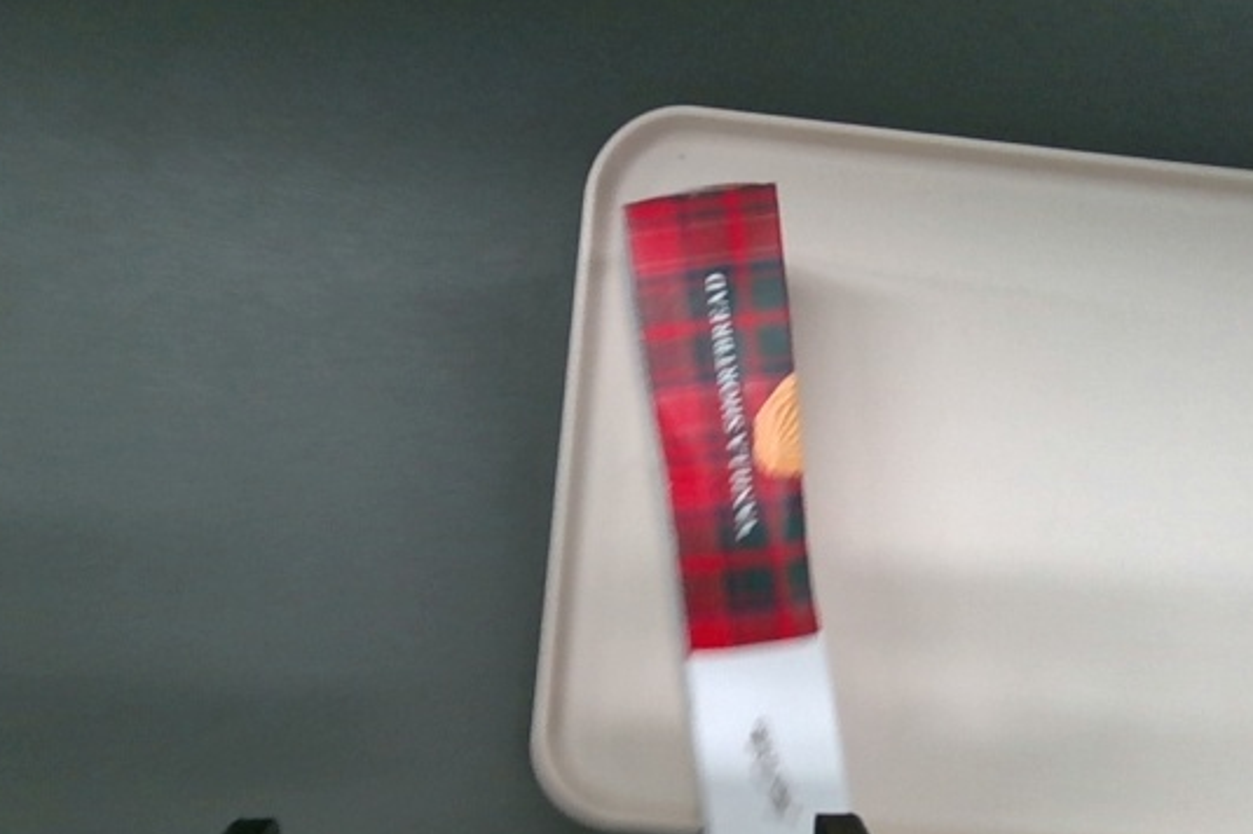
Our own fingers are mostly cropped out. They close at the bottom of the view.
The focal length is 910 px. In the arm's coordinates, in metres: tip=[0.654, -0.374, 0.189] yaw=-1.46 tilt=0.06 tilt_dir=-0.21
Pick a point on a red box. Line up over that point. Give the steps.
Red box: at (741, 521)
Where the gripper would land: (564, 615)
Gap right in the image ≈ 0.050 m
Gap up in the image ≈ 0.045 m
Image right, in the arm's axes = (cos(yaw), sin(yaw)) = (cos(-1.46), sin(-1.46)) = (0.111, -0.994)
Image up, in the arm's axes = (-sin(yaw), cos(yaw)) = (0.994, 0.111)
Move = gap right · image right + gap up · image up = 0.050 · (0.111, -0.994) + 0.045 · (0.994, 0.111) = (0.050, -0.045) m
Goal = tip + move = (0.654, -0.374) + (0.050, -0.045) = (0.704, -0.419) m
Length of the move = √(0.050² + (-0.045)²) = 0.067 m
Lined up before the move (within 0.02 m)? 0.067 ≥ 0.02, so no
